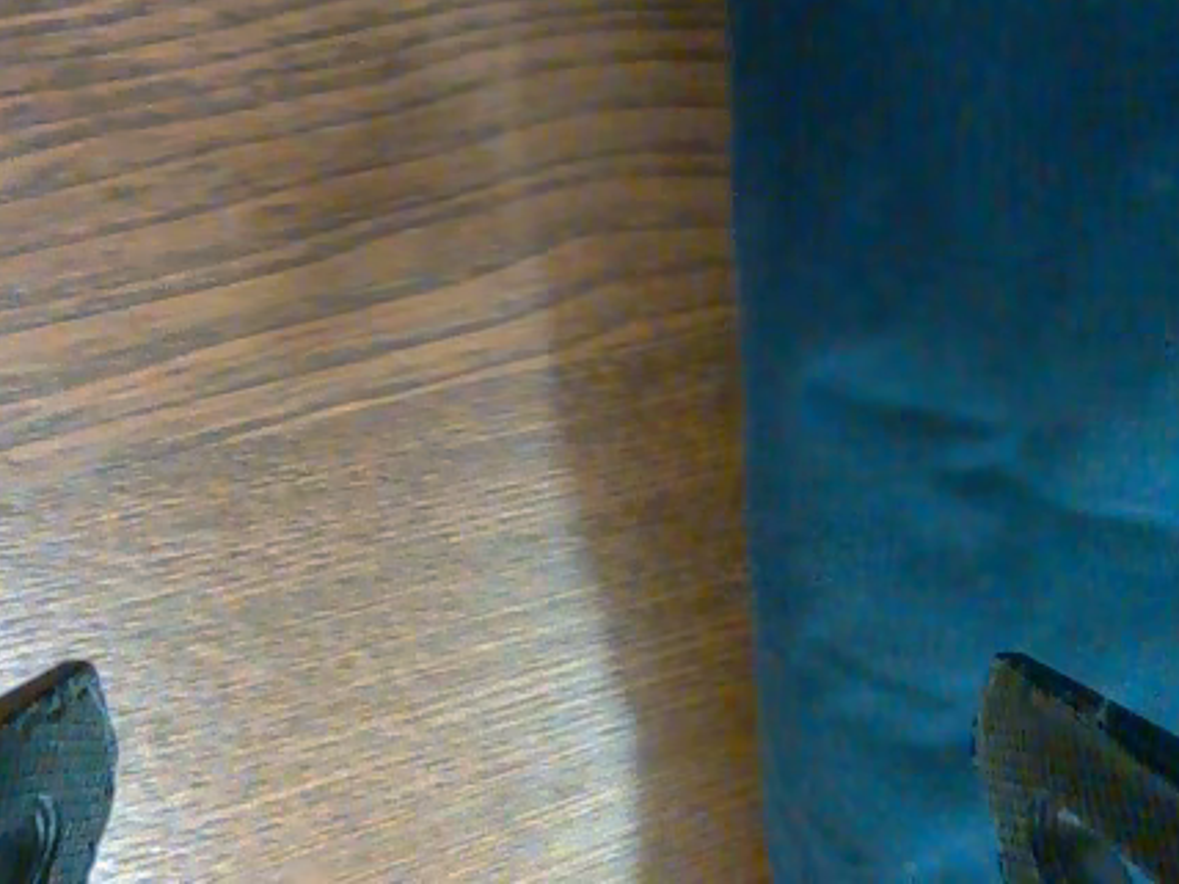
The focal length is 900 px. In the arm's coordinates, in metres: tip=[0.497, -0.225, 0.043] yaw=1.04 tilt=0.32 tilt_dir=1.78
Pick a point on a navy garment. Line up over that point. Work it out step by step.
Navy garment: at (1083, 89)
Going straight down, the gripper lands at: (471, 530)
Gap right in the image ≈ 0.098 m
Gap up in the image ≈ 0.069 m
Image right, in the arm's axes = (cos(yaw), sin(yaw)) = (cos(1.04), sin(1.04)) = (0.506, 0.862)
Image up, in the arm's axes = (-sin(yaw), cos(yaw)) = (-0.862, 0.506)
Move = gap right * image right + gap up * image up = 0.098 * (0.506, 0.862) + 0.069 * (-0.862, 0.506) = (-0.010, 0.119) m
New position = tip + move = (0.497, -0.225) + (-0.010, 0.119) = (0.487, -0.106) m
Distance to move = sqrt((-0.010)^2 + 0.119^2) = 0.119 m
Lined up before moving (within 0.02 m)? 0.119 >= 0.02, so no
